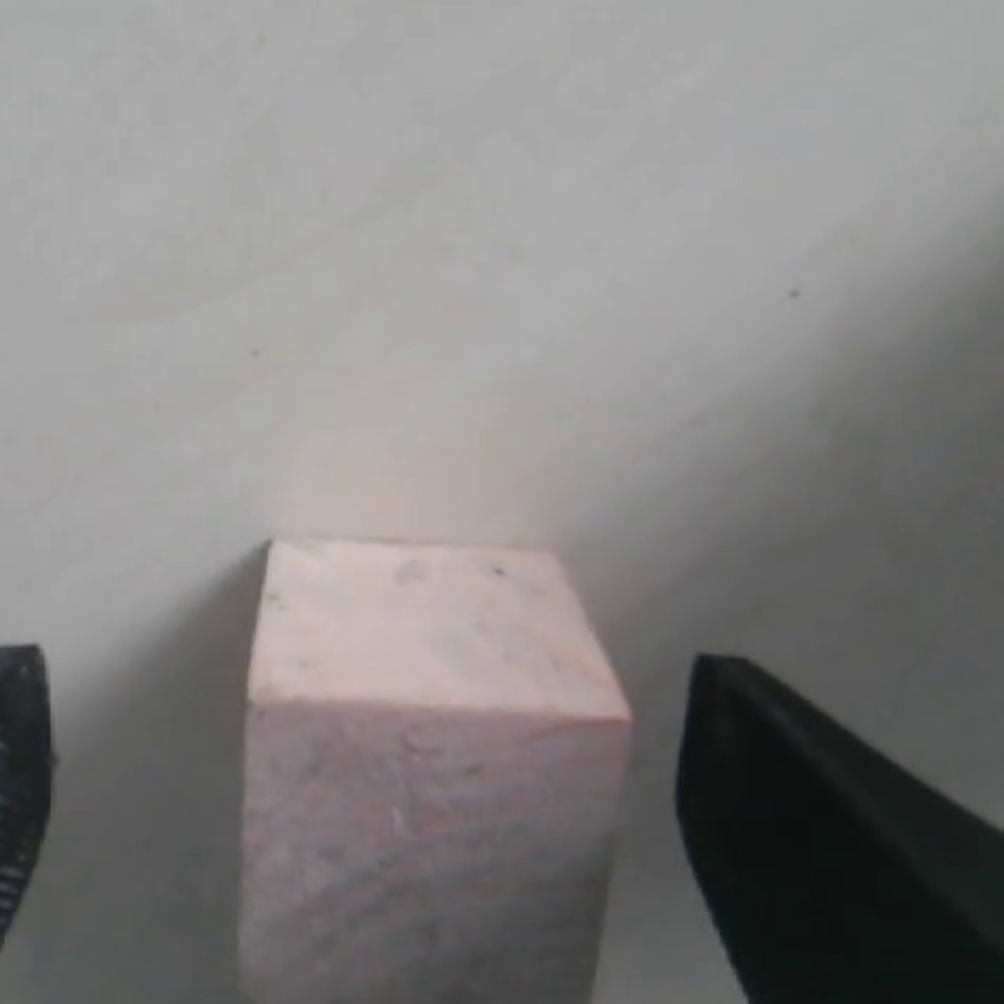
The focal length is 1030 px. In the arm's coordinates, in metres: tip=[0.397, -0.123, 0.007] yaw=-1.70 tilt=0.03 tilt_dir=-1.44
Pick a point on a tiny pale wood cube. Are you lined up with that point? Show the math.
Tiny pale wood cube: pixel (425, 754)
Going straight down, the gripper lands at: (381, 727)
Error right in the picture ≈ 0.004 m
Error up in the picture ≈ 0.011 m, ignoring height (the point only appears below the landing spot because of the viewpoint)
Picture right, in the arm's axes = (cos(yaw), sin(yaw)) = (cos(-1.70), sin(-1.70)) = (-0.129, -0.992)
Picture up, in the arm's axes = (-sin(yaw), cos(yaw)) = (0.992, -0.129)
Move = error right * picture right + error up * picture up = 0.004 * (-0.129, -0.992) + 0.011 * (0.992, -0.129) = (0.010, -0.005) m
Goal = tip + move = (0.397, -0.123) + (0.010, -0.005) = (0.407, -0.128) m
Length of the move = sqrt(0.010^2 + (-0.005)^2) = 0.011 m
Lined up (within 0.02 m)? 0.011 < 0.02, so yes
